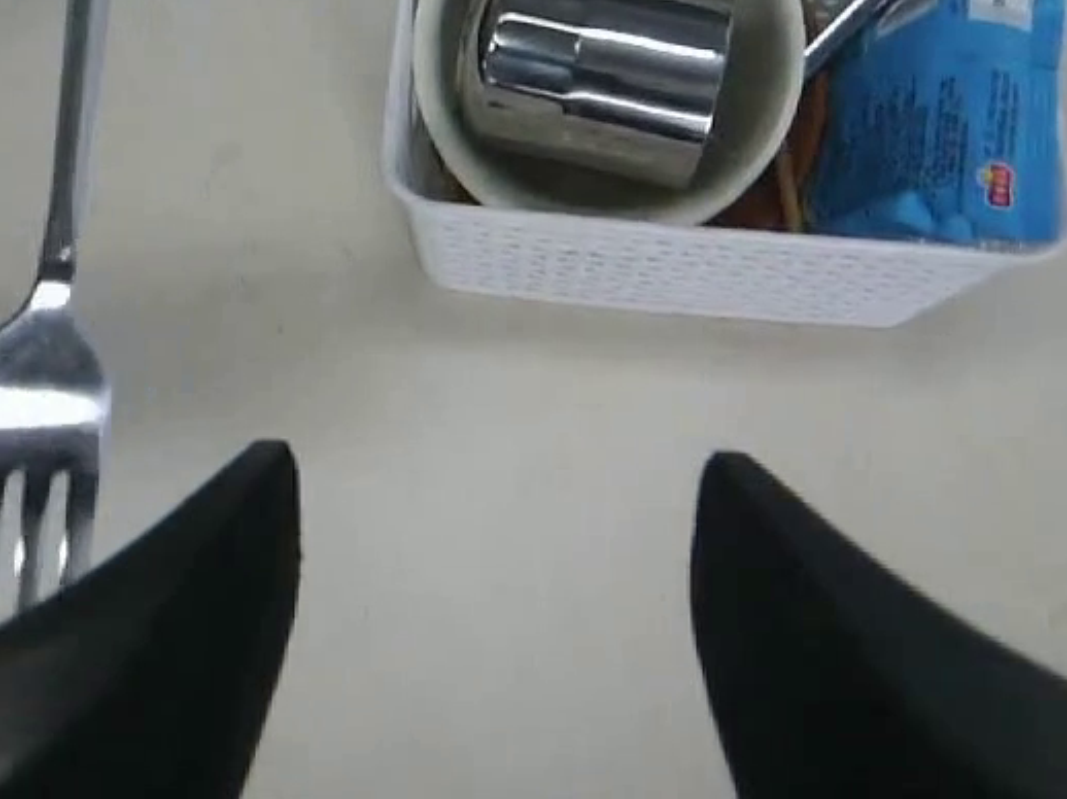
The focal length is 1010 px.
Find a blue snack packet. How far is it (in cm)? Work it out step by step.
Position in the image: (942, 130)
Opposite edges: (857, 41), (1061, 49)
Apparent span = √((1061 − 857)² + (49 − 41)²) = 204 px
Physical span ≈ 6.4 cm
Depth = focal length × physical span ÷ apparent span = 1010 × 6.4 ÷ 204 = 31.7 cm
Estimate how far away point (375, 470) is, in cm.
37.0
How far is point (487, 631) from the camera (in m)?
0.35
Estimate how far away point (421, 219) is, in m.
0.31
